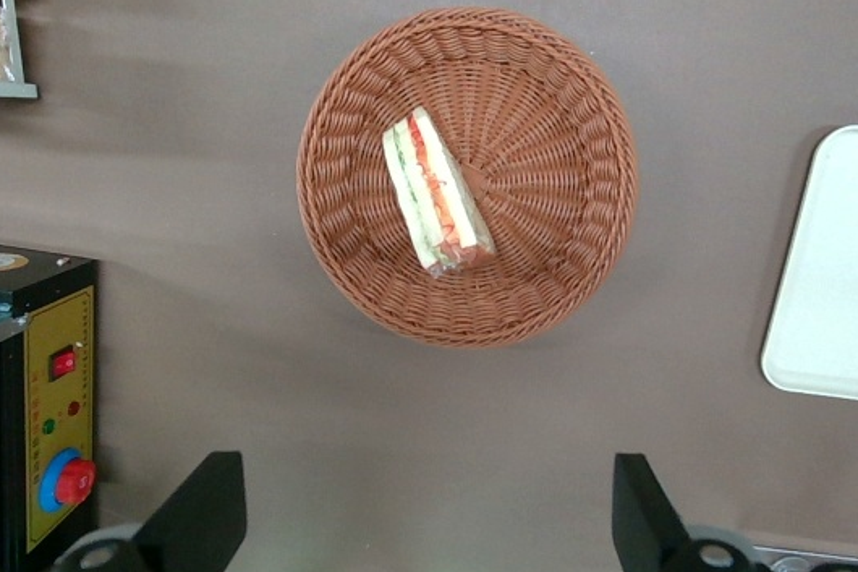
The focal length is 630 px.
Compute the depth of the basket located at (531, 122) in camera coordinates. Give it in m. 0.567 metres
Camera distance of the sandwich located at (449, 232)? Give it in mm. 485 millimetres
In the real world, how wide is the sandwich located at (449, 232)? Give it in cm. 5.5 centimetres
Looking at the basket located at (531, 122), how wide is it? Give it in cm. 29.1 centimetres
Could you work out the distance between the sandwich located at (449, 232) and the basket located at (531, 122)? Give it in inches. 5.9 inches
